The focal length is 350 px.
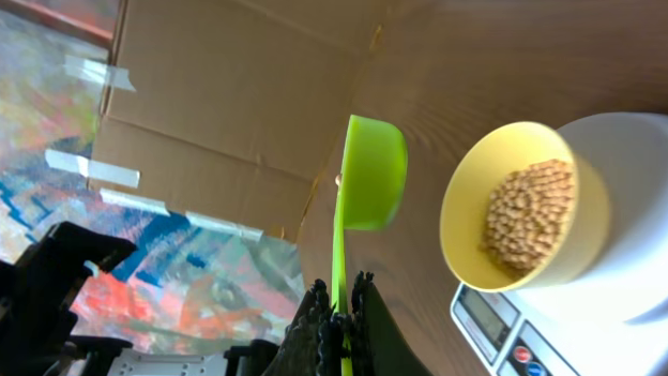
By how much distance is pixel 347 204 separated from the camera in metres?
0.117

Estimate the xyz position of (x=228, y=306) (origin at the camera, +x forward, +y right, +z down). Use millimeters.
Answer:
(1159, -353, 398)

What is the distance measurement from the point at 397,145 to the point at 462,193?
19.1 centimetres

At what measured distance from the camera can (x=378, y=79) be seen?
798mm

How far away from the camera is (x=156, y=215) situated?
39.51 inches

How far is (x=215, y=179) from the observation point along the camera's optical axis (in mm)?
994

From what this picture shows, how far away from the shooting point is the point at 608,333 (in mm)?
207

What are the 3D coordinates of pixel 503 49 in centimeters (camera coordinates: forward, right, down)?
(41.0, 20.1, -16.4)

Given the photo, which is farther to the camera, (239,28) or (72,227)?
(239,28)

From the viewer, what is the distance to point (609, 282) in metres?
0.199

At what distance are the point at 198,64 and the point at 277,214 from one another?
47.2 centimetres

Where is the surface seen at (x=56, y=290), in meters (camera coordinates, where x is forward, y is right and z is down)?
(0.324, -0.263, 0.097)

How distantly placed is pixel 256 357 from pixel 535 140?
0.482 m

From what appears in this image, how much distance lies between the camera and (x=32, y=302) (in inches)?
11.88

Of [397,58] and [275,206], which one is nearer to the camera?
[397,58]

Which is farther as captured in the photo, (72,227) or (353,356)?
(72,227)

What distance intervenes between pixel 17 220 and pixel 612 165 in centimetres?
126.0

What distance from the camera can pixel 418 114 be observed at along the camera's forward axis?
56.5 centimetres

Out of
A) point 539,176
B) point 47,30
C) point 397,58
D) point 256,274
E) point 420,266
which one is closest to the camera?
point 539,176

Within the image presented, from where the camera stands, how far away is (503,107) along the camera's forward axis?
1.254 feet

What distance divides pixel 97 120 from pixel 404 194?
818 mm

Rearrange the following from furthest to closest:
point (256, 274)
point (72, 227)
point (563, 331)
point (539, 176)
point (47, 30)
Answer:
point (256, 274)
point (47, 30)
point (72, 227)
point (539, 176)
point (563, 331)

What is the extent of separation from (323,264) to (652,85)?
64.0 centimetres
